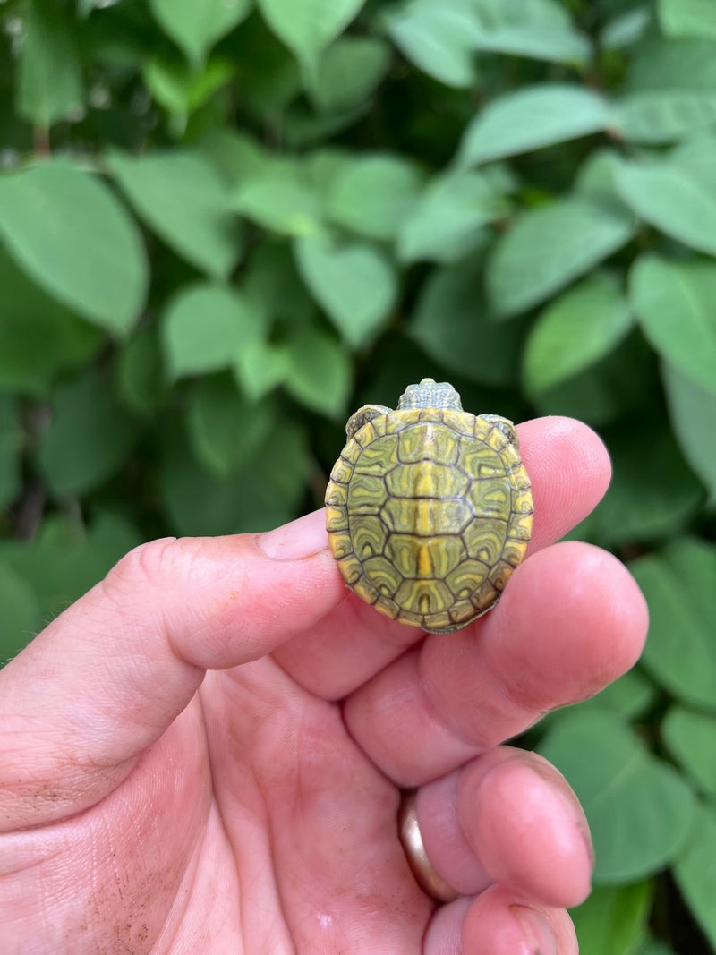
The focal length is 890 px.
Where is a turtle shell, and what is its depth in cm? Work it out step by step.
Position in the image: (429, 514)
Edges: (417, 386), (429, 630)
Span in the image = √((429 - 417)² + (630 - 386)²) = 244 px
Actual span ≈ 3.4 cm
Depth = focal length · actual span / span in the image = 890 · 3.4 / 244 = 12.4 cm
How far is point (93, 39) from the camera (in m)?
0.15
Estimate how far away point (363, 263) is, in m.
0.16
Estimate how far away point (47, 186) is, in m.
0.14
